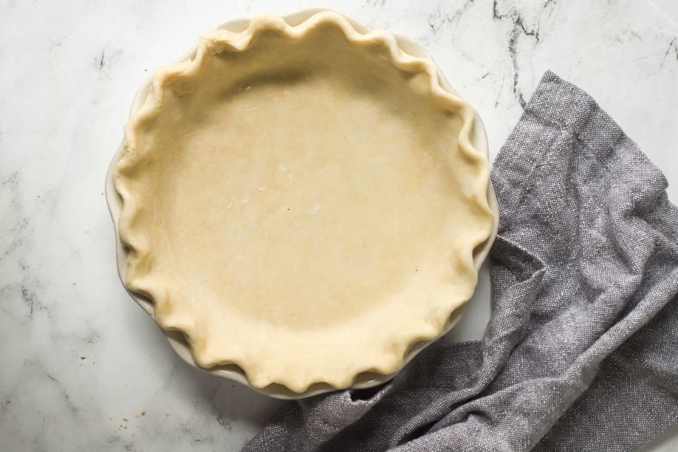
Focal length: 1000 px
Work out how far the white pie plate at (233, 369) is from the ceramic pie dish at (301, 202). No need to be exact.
approximately 13 cm
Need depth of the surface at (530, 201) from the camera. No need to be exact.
approximately 72 cm
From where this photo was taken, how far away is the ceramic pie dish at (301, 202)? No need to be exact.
approximately 70 cm
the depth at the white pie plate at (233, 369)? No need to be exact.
approximately 68 cm
